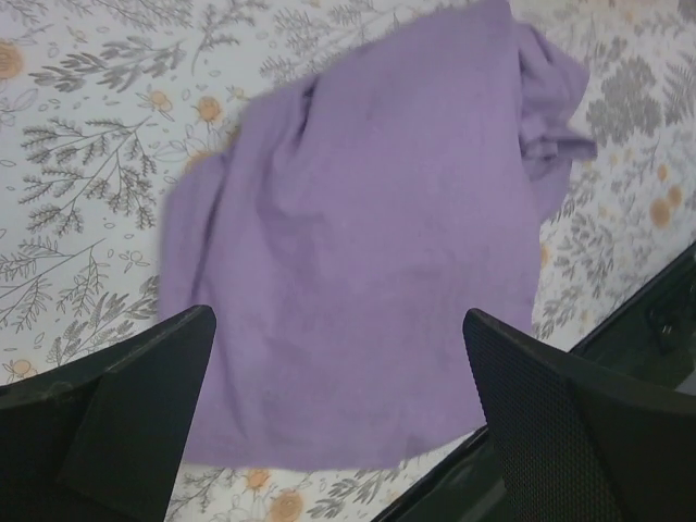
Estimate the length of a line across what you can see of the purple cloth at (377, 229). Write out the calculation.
Physical size ~ 37.5 cm
Opposite edges: (371, 44), (385, 467)
Size in pixels = sqrt((385 - 371)**2 + (467 - 44)**2) = 423 px
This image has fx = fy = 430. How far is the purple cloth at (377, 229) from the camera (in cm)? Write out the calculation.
Distance = focal length * physical size / size in pixels = 430 * 37.5 / 423 = 38.1 cm
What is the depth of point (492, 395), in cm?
12.1
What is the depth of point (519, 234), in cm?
40.8
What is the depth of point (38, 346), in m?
0.297
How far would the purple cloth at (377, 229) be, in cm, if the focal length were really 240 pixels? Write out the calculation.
Distance = focal length * physical size / size in pixels = 240 * 37.5 / 423 = 21.3 cm
